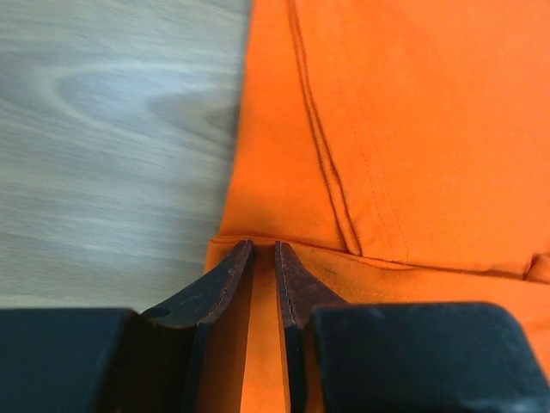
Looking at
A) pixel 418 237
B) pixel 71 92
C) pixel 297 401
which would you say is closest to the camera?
pixel 297 401

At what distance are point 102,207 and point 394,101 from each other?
0.134m

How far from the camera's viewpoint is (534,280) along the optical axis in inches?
7.12

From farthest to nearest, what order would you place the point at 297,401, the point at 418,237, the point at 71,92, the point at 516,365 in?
1. the point at 418,237
2. the point at 71,92
3. the point at 297,401
4. the point at 516,365

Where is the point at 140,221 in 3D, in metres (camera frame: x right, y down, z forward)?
(-0.059, 0.004, 0.144)

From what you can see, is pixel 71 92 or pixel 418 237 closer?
pixel 71 92

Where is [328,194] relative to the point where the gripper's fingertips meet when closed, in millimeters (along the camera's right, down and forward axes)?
(29, -24, 5)

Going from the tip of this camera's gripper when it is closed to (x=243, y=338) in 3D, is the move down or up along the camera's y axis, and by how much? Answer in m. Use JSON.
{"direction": "down", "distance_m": 0.026}

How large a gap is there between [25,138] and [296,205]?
4.40 inches

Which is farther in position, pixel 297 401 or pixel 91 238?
pixel 91 238

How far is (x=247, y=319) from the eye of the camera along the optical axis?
124 millimetres

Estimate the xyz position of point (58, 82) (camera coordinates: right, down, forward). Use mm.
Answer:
(-83, -49, 126)

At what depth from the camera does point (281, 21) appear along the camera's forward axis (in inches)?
5.18

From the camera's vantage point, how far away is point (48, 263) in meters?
0.142

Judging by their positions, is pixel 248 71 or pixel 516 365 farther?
pixel 248 71

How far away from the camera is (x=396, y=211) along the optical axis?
15.9 cm

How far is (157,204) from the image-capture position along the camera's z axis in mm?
143

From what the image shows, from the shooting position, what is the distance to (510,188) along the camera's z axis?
0.550 feet

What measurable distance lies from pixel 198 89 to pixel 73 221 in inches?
2.97

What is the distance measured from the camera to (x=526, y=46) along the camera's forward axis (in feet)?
0.486

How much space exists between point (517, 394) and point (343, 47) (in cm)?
13.6

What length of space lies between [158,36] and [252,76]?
0.038m

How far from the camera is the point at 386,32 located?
137mm

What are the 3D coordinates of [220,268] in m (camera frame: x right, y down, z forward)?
(-0.018, 0.018, 0.108)

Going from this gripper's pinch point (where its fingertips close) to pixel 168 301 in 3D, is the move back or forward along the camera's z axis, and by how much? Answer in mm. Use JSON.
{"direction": "back", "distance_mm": 67}

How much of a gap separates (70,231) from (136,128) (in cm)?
5.2

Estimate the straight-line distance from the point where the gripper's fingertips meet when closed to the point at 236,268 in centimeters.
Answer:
4.3
